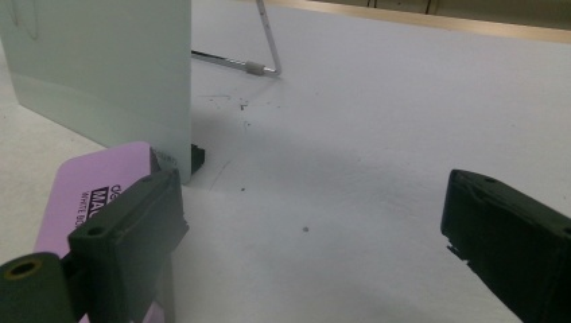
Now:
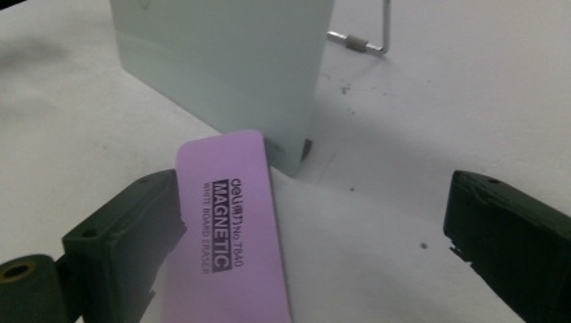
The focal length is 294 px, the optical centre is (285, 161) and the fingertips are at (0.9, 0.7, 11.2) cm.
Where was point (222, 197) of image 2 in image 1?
[100, 203]
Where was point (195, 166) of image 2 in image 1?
[76, 179]
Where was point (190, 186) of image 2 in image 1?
[67, 197]
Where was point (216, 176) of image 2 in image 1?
[96, 185]
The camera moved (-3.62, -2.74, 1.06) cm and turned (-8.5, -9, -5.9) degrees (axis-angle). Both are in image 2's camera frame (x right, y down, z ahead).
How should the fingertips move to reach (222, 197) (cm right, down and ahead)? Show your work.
Same point in image 1: (100, 203)
Lens distortion: small
With the camera's turn undone = (100, 203) rotated by (8.5, 9, 5.9) degrees = (159, 142)
Shift in x = 159 − 222 = -63 px
Pixels from centre = 159 − 285 = -126 px
Depth = (focal length × move right − pixels from centre × move ahead) / shift = (294 × (-3.62) − (-126) × 1.06) / (-63) = (-1064.28 − (-133.56)) / (-63) = -930.72 / (-63) = 14.8 cm
Right of the camera = (x − centre x) × depth / focal length = (222 − 285) × 14.8 / 294 = -3.2 cm
Down from the camera = (y − centre y) × depth / focal length = (197 − 161) × 14.8 / 294 = 1.8 cm
From the fingertips = (right, down, depth) − fingertips = (-3.2, 1.8, 14.8) − (0.9, 0.7, 11.2) = (-4.1, 1.1, 3.6) cm
Between the fingers? no
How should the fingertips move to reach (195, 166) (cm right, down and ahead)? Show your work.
Same point in image 1: (76, 179)
Lens distortion: small
With the camera's turn undone = (76, 179) rotated by (8.5, 9, 5.9) degrees = (139, 118)
Shift in x = 139 − 195 = -56 px
Pixels from centre = 139 − 285 = -146 px
Depth = (focal length × move right − pixels from centre × move ahead) / shift = (294 × (-3.62) − (-146) × 1.06) / (-56) = (-1064.28 − (-154.76)) / (-56) = -909.52 / (-56) = 16.2 cm
Right of the camera = (x − centre x) × depth / focal length = (195 − 285) × 16.2 / 294 = -5.0 cm
Down from the camera = (y − centre y) × depth / focal length = (166 − 161) × 16.2 / 294 = 0.3 cm
From the fingertips = (right, down, depth) − fingertips = (-5.0, 0.3, 16.2) − (0.9, 0.7, 11.2) = (-5.9, -0.4, 5.0) cm
Between the fingers? no
